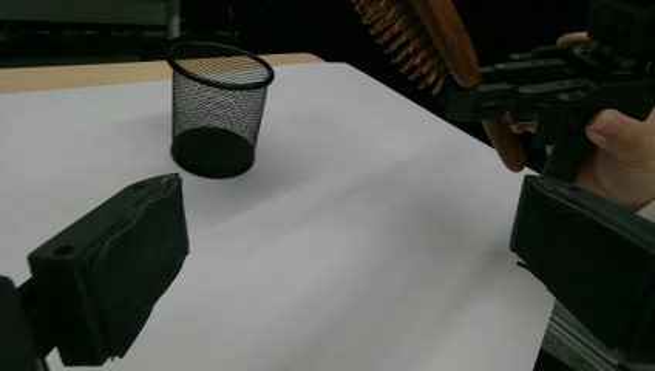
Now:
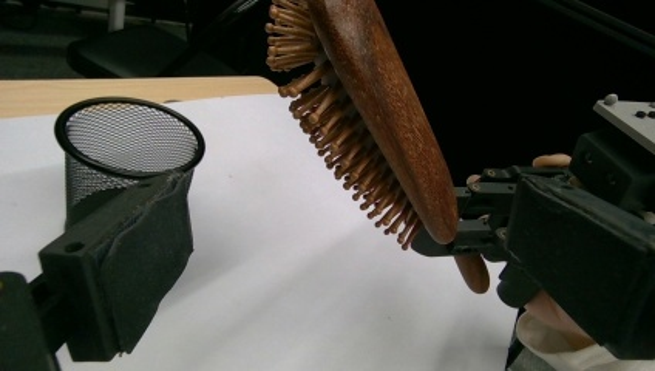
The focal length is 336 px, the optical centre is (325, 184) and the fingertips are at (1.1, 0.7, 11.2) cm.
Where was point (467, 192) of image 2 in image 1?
[492, 69]
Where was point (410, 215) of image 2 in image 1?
[437, 63]
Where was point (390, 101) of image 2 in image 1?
out of view
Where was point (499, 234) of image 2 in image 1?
[522, 91]
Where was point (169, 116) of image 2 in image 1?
[244, 55]
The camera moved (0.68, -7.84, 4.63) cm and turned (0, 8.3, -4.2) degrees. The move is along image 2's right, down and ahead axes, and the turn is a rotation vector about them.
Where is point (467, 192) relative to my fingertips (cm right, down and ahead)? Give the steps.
Same point in image 1: (492, 69)
Lens distortion: small
With the camera's turn undone = (492, 69) rotated by (0, -8.3, 4.2) degrees = (442, 86)
Parallax in y = 86 − 192 = -106 px
Pixels from centre = 86 − 184 = -98 px
Depth = (focal length × move down − pixels from centre × move ahead) ÷ parallax = (336 × (-7.84) − (-98) × 4.63) ÷ (-106) = (-2634.24 − (-453.74)) ÷ (-106) = -2180.5 ÷ (-106) = 20.6 cm
Right of the camera = (x − centre x) × depth ÷ focal length = (467 − 325) × 20.6 ÷ 336 = 8.7 cm
Down from the camera = (y − centre y) × depth ÷ focal length = (192 − 184) × 20.6 ÷ 336 = 0.5 cm
From the fingertips = (right, down, depth) − fingertips = (8.7, 0.5, 20.6) − (1.1, 0.7, 11.2) = (7.6, -0.2, 9.4) cm
Would the fingertips close on that exact spot? no
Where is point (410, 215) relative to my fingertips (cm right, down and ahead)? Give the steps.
Same point in image 1: (437, 63)
Lens distortion: small
With the camera's turn undone = (437, 63) rotated by (0, -8.3, 4.2) degrees = (393, 74)
Parallax in y = 74 − 215 = -141 px
Pixels from centre = 74 − 184 = -110 px
Depth = (focal length × move down − pixels from centre × move ahead) ÷ parallax = (336 × (-7.84) − (-110) × 4.63) ÷ (-141) = (-2634.24 − (-509.3)) ÷ (-141) = -2124.94 ÷ (-141) = 15.1 cm
Right of the camera = (x − centre x) × depth ÷ focal length = (410 − 325) × 15.1 ÷ 336 = 3.8 cm
Down from the camera = (y − centre y) × depth ÷ focal length = (215 − 184) × 15.1 ÷ 336 = 1.4 cm
From the fingertips = (right, down, depth) − fingertips = (3.8, 1.4, 15.1) − (1.1, 0.7, 11.2) = (2.7, 0.7, 3.9) cm
Would the fingertips close on that exact spot? no
